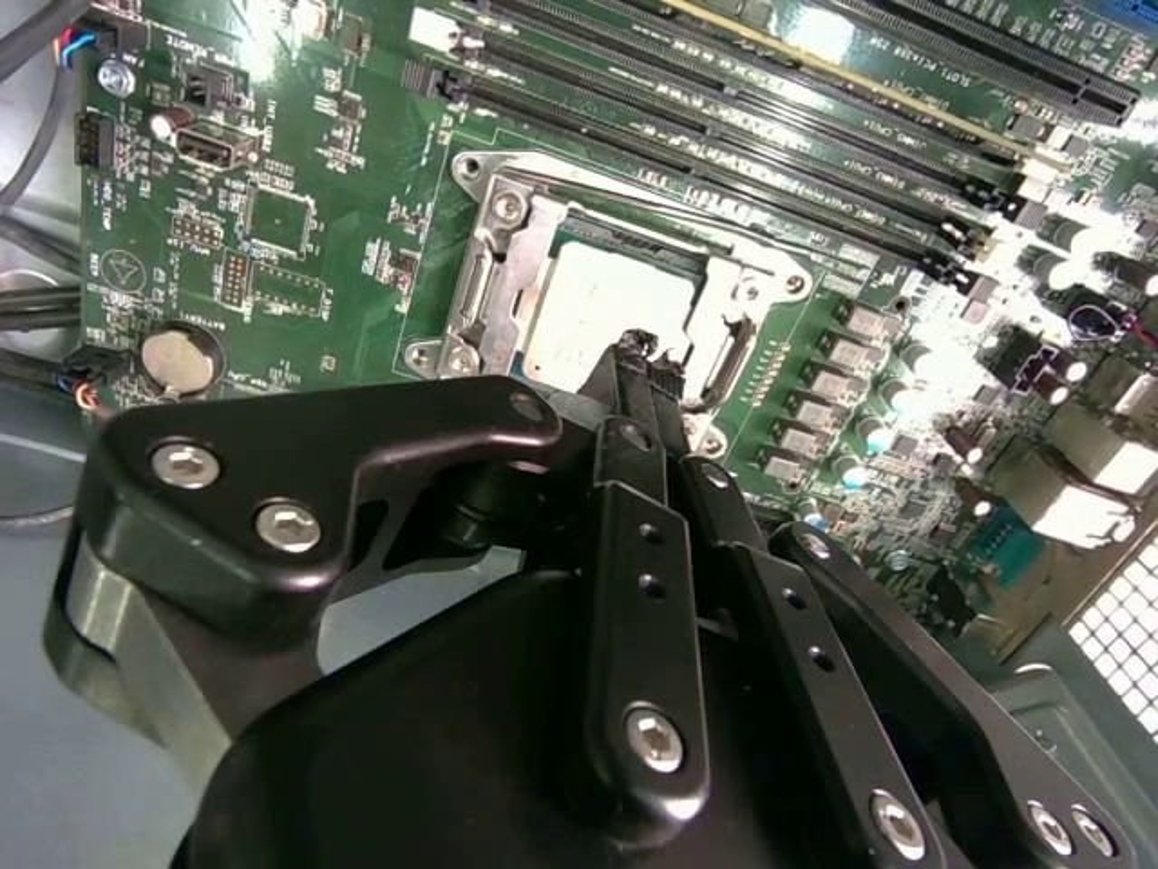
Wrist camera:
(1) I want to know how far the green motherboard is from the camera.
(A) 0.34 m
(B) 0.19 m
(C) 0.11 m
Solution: B
